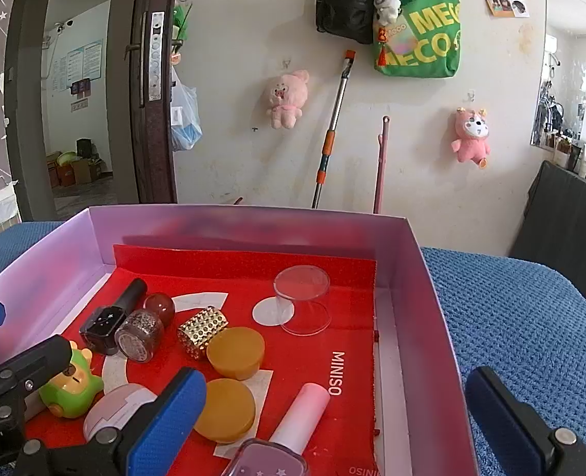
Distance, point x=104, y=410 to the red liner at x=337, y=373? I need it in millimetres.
The 3D distance between point x=104, y=410 and the red liner at x=337, y=373 comes to 144 millimetres.
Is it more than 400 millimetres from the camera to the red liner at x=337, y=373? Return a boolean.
False
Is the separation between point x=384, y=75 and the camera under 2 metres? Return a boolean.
True
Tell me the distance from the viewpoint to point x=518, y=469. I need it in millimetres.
In camera coordinates, point x=518, y=469 has a depth of 49 millimetres.
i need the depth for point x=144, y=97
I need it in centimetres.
The camera sees point x=144, y=97 at a depth of 68.6 centimetres.
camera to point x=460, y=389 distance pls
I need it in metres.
Point x=460, y=389 has a depth from the camera of 0.095 metres.
